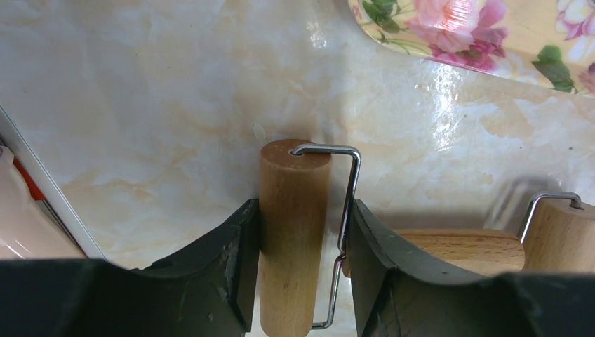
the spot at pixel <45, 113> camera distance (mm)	121
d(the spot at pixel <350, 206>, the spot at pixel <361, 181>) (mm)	23
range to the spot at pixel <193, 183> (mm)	142
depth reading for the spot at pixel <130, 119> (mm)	126
